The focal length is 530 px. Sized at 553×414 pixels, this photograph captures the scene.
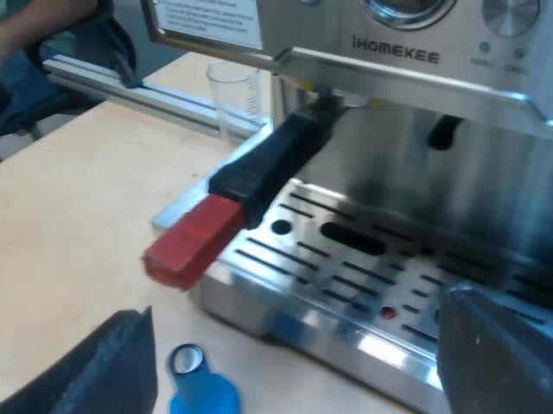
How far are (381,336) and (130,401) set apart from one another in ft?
0.879

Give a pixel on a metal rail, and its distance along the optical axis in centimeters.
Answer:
(164, 103), 65.8 centimeters

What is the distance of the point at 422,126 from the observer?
36.6cm

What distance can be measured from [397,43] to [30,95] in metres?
1.121

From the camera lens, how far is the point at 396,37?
221mm

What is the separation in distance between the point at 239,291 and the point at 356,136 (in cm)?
14.7

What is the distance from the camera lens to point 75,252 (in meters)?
0.509

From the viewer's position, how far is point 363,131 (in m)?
0.397

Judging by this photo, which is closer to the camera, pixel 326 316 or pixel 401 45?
pixel 401 45

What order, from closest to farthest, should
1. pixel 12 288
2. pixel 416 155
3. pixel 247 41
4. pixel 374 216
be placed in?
pixel 247 41
pixel 416 155
pixel 374 216
pixel 12 288

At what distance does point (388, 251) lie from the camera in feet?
1.312

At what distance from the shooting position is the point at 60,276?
19.15 inches

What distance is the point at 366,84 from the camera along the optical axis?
242mm

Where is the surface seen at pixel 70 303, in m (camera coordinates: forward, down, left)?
(0.462, 0.075, 0.186)

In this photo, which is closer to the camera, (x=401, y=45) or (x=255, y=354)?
(x=401, y=45)

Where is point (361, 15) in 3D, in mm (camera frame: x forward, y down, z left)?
(223, -85, -32)

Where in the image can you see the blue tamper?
(199, 388)

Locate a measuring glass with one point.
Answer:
(233, 99)

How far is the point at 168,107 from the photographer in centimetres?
65.9

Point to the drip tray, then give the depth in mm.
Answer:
(363, 276), 383 mm

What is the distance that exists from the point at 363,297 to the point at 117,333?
28.9cm
